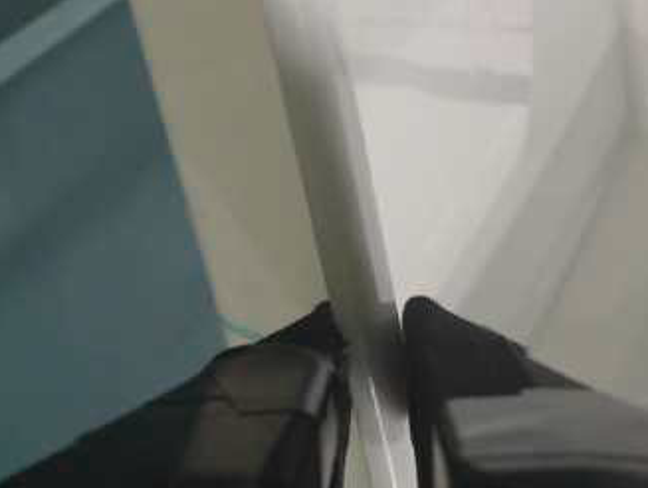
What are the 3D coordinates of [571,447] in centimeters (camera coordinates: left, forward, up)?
(-2.1, 10.4, -1.7)

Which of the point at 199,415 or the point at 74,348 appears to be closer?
the point at 199,415

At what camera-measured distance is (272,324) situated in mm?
168

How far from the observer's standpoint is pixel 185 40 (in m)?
0.152

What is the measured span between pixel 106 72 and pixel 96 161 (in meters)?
0.037

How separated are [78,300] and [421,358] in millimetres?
362

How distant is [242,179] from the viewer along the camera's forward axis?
15.8cm

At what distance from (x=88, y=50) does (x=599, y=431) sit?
0.416 metres

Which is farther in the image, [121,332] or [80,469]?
[121,332]

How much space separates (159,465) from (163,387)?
1.435ft

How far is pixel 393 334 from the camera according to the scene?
150mm

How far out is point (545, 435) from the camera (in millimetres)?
106

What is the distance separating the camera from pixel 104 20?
0.508 metres

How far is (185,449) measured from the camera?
0.103 metres

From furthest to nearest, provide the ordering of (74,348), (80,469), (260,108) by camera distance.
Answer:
1. (74,348)
2. (260,108)
3. (80,469)

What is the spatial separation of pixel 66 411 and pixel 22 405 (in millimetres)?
25

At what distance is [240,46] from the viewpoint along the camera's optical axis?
148mm

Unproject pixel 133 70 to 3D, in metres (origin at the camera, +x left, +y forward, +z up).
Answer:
(0.078, 0.524, 0.071)

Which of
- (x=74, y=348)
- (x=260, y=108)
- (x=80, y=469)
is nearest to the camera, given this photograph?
(x=80, y=469)

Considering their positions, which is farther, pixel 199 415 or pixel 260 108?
pixel 260 108

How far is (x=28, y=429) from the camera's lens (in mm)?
460

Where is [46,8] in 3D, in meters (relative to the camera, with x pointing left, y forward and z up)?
(0.103, 0.476, 0.087)
